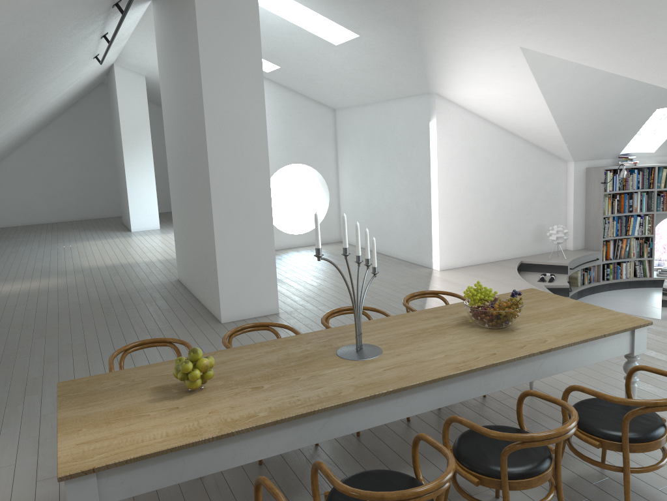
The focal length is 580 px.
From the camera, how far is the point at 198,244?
734 centimetres

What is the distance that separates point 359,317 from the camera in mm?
3290

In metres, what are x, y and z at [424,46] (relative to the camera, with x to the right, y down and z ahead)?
(1.07, -2.18, 6.77)

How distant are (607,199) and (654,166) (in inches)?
36.8

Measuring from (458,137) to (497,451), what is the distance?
639 centimetres

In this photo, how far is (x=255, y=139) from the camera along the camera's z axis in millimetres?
6554

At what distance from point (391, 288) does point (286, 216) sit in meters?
8.61

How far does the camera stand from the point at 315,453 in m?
3.76

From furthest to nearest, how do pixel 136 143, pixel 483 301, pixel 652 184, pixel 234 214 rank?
pixel 136 143 → pixel 652 184 → pixel 234 214 → pixel 483 301

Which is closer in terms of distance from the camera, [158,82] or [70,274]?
[70,274]

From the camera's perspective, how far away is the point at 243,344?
5887 millimetres

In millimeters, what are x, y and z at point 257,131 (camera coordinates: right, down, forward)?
(-861, -1153, 6555)

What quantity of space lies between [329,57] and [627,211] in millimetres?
5544

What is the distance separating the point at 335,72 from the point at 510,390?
5.90 m

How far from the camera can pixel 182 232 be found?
8.23m

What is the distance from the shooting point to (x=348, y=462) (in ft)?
11.9

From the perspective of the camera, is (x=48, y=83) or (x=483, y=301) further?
(x=48, y=83)

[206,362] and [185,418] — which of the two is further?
[206,362]

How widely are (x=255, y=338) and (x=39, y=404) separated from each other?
2101 mm

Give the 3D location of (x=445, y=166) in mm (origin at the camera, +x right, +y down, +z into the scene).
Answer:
(1659, -990, 8526)

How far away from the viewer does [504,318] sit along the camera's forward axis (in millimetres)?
3428

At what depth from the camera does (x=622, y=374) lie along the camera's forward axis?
4727 mm

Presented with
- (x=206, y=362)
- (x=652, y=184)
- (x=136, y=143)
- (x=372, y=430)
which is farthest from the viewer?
(x=136, y=143)
